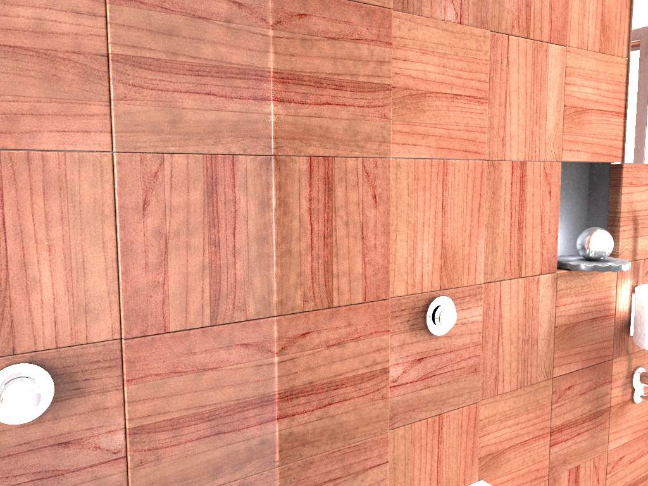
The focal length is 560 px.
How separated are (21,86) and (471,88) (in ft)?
2.18

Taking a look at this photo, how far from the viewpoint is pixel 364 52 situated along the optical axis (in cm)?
83

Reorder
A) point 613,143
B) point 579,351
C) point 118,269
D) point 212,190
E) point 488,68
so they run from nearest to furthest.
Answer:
point 613,143, point 579,351, point 488,68, point 118,269, point 212,190

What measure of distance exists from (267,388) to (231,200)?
38 cm

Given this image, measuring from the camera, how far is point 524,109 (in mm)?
600

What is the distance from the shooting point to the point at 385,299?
2.70ft

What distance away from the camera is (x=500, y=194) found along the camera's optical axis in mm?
635

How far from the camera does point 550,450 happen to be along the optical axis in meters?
0.60

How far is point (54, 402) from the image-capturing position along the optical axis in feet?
3.01

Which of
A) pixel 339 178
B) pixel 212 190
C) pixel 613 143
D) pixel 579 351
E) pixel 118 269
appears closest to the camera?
pixel 613 143

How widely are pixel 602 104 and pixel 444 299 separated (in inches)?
11.8

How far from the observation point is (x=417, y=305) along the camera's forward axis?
0.76 metres

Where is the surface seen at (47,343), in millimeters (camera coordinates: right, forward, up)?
(-445, 904, -163)

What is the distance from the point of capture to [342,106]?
883 mm

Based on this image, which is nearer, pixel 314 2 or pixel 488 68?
pixel 488 68

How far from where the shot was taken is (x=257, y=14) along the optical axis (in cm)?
104

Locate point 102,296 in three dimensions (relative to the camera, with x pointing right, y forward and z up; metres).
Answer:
(-0.37, 0.94, -0.09)

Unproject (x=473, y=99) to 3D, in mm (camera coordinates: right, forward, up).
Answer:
(175, 660, 168)

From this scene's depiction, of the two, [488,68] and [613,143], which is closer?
[613,143]

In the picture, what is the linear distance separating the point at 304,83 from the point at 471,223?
0.44 meters

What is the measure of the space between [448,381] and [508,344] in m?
0.12

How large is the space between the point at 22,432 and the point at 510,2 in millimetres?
931

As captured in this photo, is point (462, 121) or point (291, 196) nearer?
point (462, 121)
